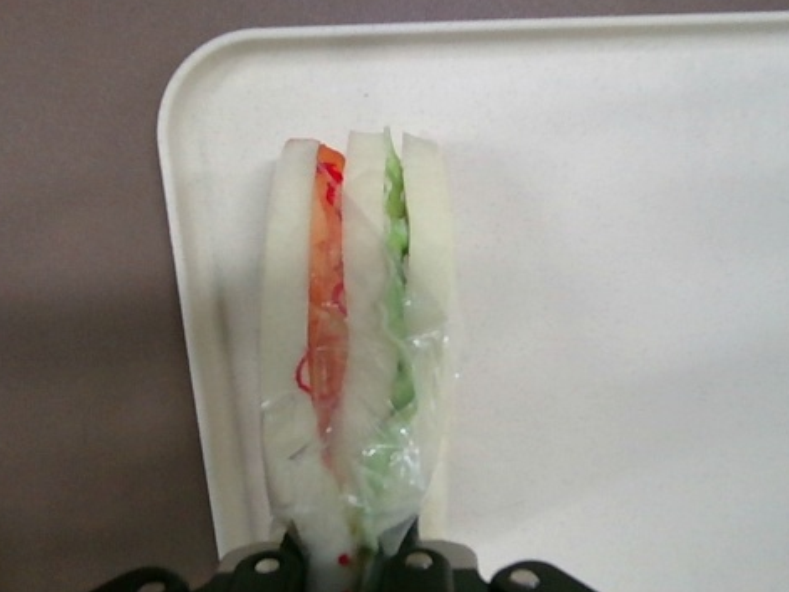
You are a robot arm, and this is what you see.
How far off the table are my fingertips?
8.7 cm
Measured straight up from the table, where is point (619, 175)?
0.0 cm
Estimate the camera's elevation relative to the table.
23.8 cm
